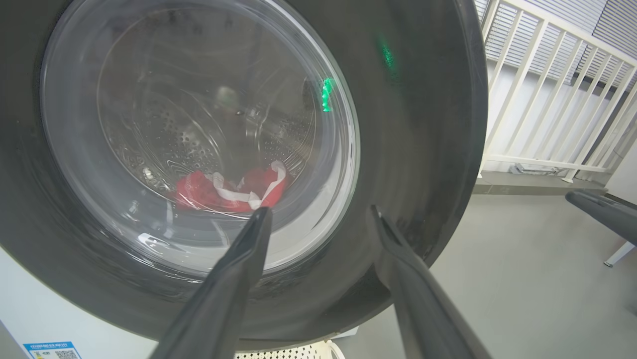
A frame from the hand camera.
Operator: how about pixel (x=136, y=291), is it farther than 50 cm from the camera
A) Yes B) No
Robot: B) No
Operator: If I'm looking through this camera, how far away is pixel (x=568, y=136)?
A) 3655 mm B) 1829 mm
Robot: B) 1829 mm
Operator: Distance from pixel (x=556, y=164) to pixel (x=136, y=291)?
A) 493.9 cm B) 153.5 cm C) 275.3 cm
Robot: C) 275.3 cm
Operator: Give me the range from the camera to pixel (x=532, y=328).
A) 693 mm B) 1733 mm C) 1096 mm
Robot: A) 693 mm
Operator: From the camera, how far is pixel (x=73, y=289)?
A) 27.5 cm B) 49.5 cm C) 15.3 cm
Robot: A) 27.5 cm
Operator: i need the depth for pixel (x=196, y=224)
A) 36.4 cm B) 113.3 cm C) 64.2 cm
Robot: A) 36.4 cm
